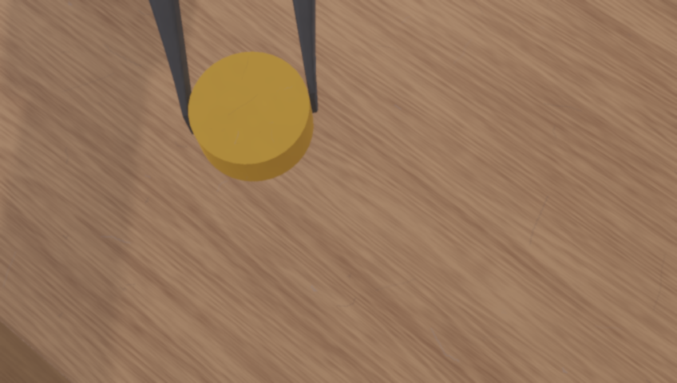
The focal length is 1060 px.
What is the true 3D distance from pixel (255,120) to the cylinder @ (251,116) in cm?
0.2 centimeters

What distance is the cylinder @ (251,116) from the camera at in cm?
40.1 centimeters

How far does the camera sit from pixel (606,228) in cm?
62.6 centimeters

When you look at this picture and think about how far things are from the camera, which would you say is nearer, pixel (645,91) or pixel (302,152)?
pixel (302,152)

